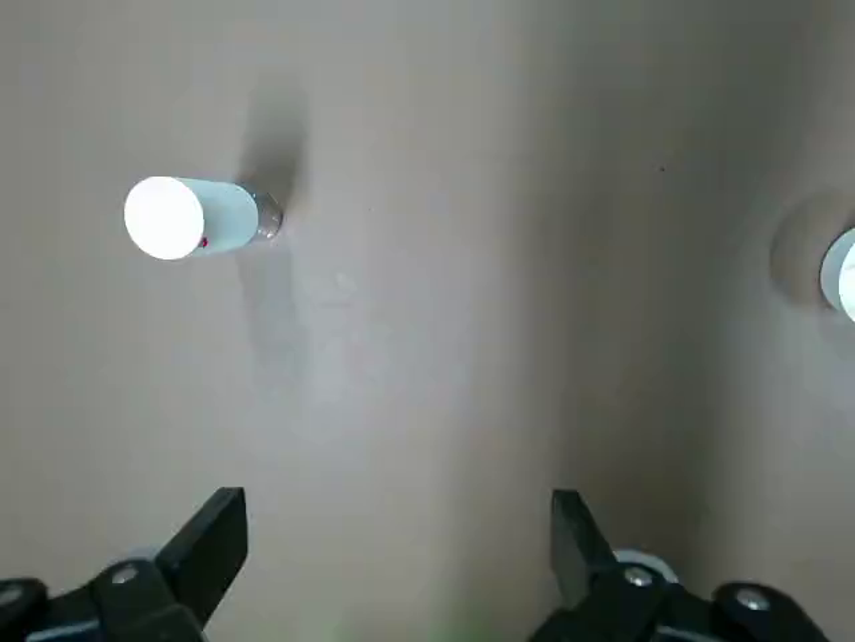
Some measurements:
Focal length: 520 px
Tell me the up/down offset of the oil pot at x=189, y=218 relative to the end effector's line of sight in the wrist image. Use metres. Up: 0.101 metres
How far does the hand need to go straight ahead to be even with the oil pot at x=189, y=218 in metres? 0.228 metres
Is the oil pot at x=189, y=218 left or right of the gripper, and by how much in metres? Left: 0.169 metres
